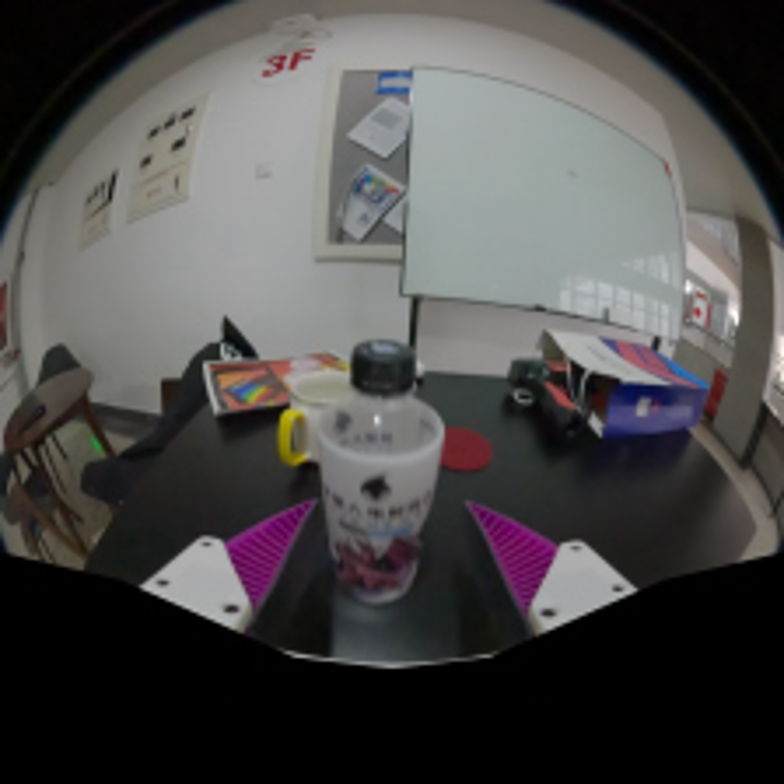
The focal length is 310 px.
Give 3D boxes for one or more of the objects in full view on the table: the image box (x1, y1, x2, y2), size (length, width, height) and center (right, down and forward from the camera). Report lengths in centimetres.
white cup: [318, 396, 444, 606]; [5.8, 3.1, 16.5]; [-0.9, 8.5, 16.8] cm

